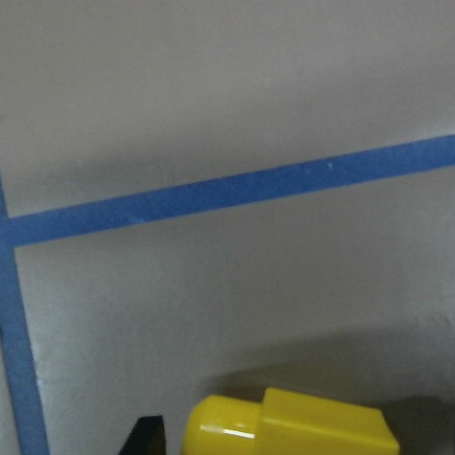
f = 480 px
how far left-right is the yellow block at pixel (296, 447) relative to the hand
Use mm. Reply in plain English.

Approximately 7 millimeters left.

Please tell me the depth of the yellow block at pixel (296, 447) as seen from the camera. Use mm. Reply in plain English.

The depth is 127 millimeters.

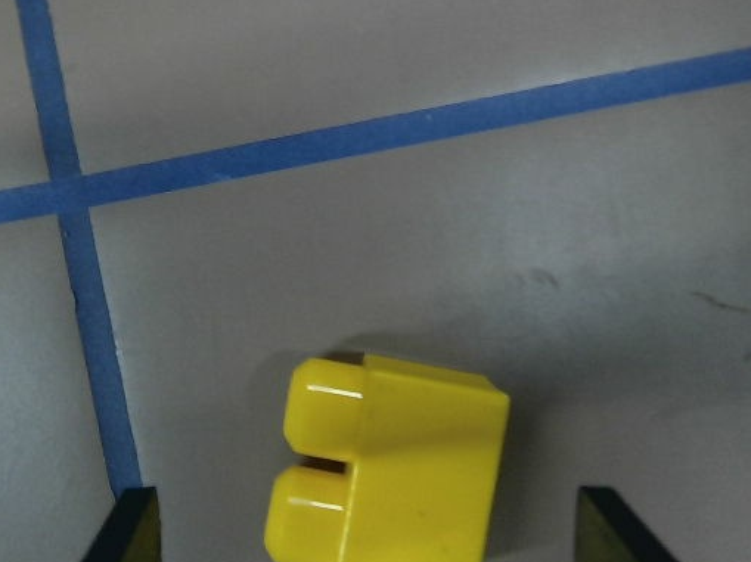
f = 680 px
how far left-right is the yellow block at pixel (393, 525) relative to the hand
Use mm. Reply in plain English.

Approximately 6 millimeters right.

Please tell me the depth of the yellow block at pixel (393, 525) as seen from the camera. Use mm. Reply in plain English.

The depth is 173 millimeters.

